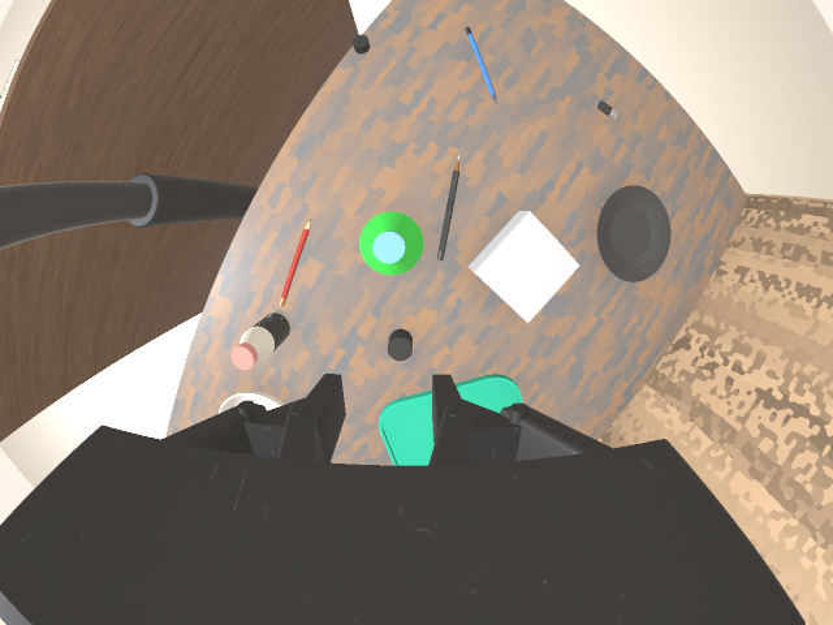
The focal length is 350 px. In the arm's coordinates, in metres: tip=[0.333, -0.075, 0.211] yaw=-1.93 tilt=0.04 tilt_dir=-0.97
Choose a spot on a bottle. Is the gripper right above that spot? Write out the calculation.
Bottle: at (391, 242)
Where the gripper would land: (402, 268)
Gap right in the image ≈ -0.009 m
Gap up in the image ≈ 0.030 m
Image right, in the arm's axes = (cos(yaw), sin(yaw)) = (cos(-1.93), sin(-1.93)) = (-0.352, -0.936)
Image up, in the arm's axes = (-sin(yaw), cos(yaw)) = (0.936, -0.352)
Move = gap right × image right + gap up × image up = -0.009 × (-0.352, -0.936) + 0.030 × (0.936, -0.352) = (0.031, -0.002) m
Goal = tip + move = (0.333, -0.075) + (0.031, -0.002) = (0.364, -0.077) m
Length of the move = √(0.031² + (-0.002)²) = 0.031 m
Lined up (within 0.02 m)? 0.031 ≥ 0.02, so no
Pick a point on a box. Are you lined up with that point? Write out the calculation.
Box: at (525, 264)
Where the gripper would land: (402, 268)
Gap right in the image ≈ 0.155 m
Gap up in the image ≈ -0.006 m
Image right, in the arm's axes = (cos(yaw), sin(yaw)) = (cos(-1.93), sin(-1.93)) = (-0.352, -0.936)
Image up, in the arm's axes = (-sin(yaw), cos(yaw)) = (0.936, -0.352)
Move = gap right × image right + gap up × image up = 0.155 × (-0.352, -0.936) + (-0.006) × (0.936, -0.352) = (-0.060, -0.143) m
Goal = tip + move = (0.333, -0.075) + (-0.060, -0.143) = (0.273, -0.218) m
Length of the move = √((-0.060)² + (-0.143)²) = 0.155 m
Lined up (within 0.02 m)? 0.155 ≥ 0.02, so no
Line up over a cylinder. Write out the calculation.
Cylinder: at (400, 345)
Where the gripper would land: (402, 268)
Gap right in the image ≈ -0.007 m
Gap up in the image ≈ -0.117 m
Image right, in the arm's axes = (cos(yaw), sin(yaw)) = (cos(-1.93), sin(-1.93)) = (-0.352, -0.936)
Image up, in the arm's axes = (-sin(yaw), cos(yaw)) = (0.936, -0.352)
Move = gap right × image right + gap up × image up = -0.007 × (-0.352, -0.936) + (-0.117) × (0.936, -0.352) = (-0.107, 0.048) m
Goal = tip + move = (0.333, -0.075) + (-0.107, 0.048) = (0.226, -0.027) m
Length of the move = √((-0.107)² + 0.048²) = 0.117 m
Lined up already (within 0.02 m)? 0.117 ≥ 0.02, so no
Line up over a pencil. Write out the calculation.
Pencil: at (448, 211)
Where the gripper would land: (402, 268)
Gap right in the image ≈ 0.060 m
Gap up in the image ≈ 0.060 m
Image right, in the arm's axes = (cos(yaw), sin(yaw)) = (cos(-1.93), sin(-1.93)) = (-0.352, -0.936)
Image up, in the arm's axes = (-sin(yaw), cos(yaw)) = (0.936, -0.352)
Move = gap right × image right + gap up × image up = 0.060 × (-0.352, -0.936) + 0.060 × (0.936, -0.352) = (0.035, -0.077) m
Goal = tip + move = (0.333, -0.075) + (0.035, -0.077) = (0.368, -0.152) m
Length of the move = √(0.035² + (-0.077)²) = 0.085 m
Lined up already (within 0.02 m)? 0.085 ≥ 0.02, so no
